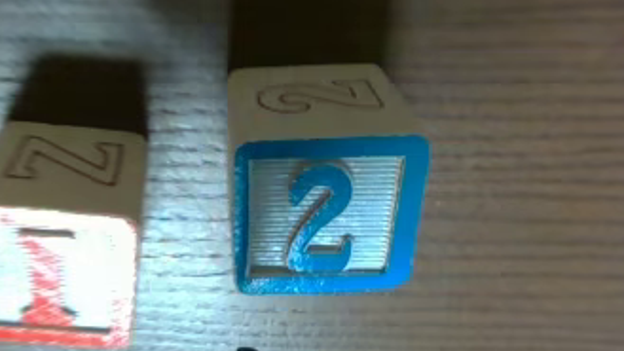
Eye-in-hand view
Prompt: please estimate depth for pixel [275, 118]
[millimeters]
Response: 98 millimeters

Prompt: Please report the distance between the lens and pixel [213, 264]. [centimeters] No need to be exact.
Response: 14 centimeters

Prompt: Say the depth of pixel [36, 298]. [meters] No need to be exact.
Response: 0.10 meters

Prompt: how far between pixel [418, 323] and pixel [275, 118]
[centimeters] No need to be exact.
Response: 8 centimeters

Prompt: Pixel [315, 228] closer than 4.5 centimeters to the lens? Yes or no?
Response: no

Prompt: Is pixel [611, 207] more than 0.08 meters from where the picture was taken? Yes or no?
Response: yes

